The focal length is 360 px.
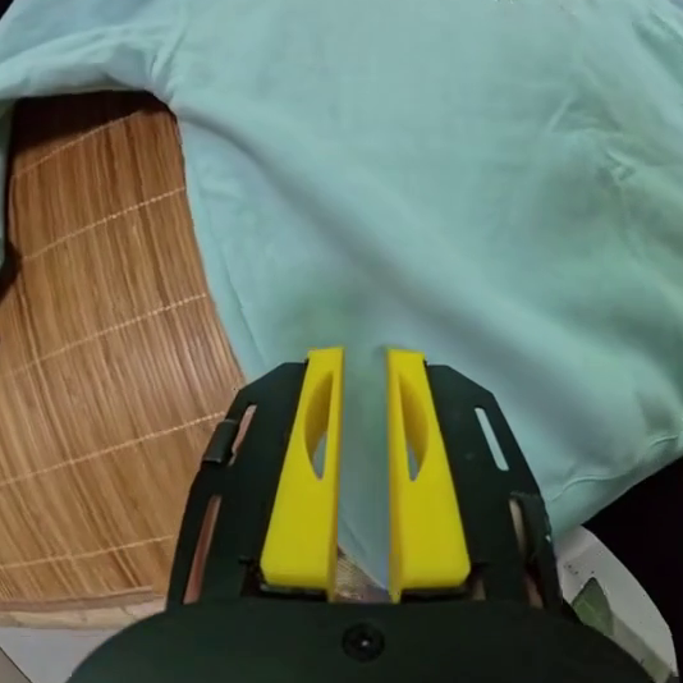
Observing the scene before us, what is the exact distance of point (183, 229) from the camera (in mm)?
218

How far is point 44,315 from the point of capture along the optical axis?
0.682 feet

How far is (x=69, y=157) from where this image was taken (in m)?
0.200

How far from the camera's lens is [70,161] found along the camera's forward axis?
0.201 m

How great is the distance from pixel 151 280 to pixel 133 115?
0.125 metres

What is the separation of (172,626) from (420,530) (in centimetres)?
5.1

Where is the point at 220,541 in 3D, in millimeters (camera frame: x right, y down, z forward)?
(-25, 40, 64)

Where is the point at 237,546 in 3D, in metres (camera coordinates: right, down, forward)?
(-0.021, 0.041, 0.064)

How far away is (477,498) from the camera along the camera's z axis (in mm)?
72

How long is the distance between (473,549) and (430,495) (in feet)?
0.051

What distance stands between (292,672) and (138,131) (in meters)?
0.291

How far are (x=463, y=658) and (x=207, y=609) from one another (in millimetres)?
42

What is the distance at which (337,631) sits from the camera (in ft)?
0.146

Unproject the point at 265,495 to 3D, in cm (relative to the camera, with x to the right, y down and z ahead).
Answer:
(-1.7, 3.4, 7.4)

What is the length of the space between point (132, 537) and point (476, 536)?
10.72 inches

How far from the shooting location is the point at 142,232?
21.2 cm

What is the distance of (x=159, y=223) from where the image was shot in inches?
8.42

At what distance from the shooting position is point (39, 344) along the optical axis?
8.24 inches
